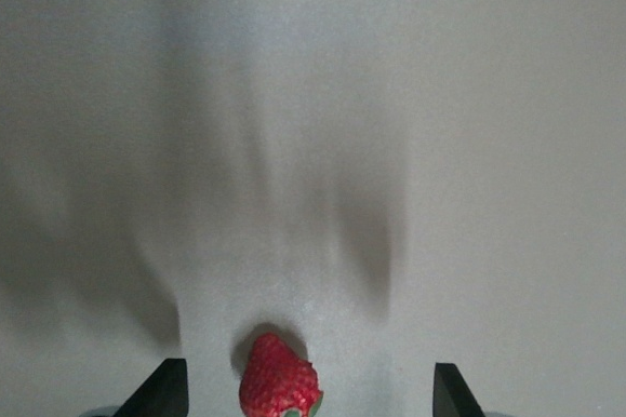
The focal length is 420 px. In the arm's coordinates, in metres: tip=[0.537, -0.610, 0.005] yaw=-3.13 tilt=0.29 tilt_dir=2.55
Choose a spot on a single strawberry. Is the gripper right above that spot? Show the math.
Single strawberry: at (278, 389)
Going straight down, the gripper lands at: (311, 387)
Offset right in the picture ≈ -0.013 m
Offset up in the picture ≈ 0.007 m
Picture right, in the arm's axes = (cos(yaw), sin(yaw)) = (cos(-3.13), sin(-3.13)) = (-1.000, -0.012)
Picture up, in the arm's axes = (-sin(yaw), cos(yaw)) = (0.012, -1.000)
Move = offset right * picture right + offset up * picture up = -0.013 * (-1.000, -0.012) + 0.007 * (0.012, -1.000) = (0.013, -0.007) m
Goal = tip + move = (0.537, -0.610) + (0.013, -0.007) = (0.550, -0.617) m
Length of the move = sqrt(0.013^2 + (-0.007)^2) = 0.015 m
Lined up (within 0.02 m)? 0.015 < 0.02, so yes
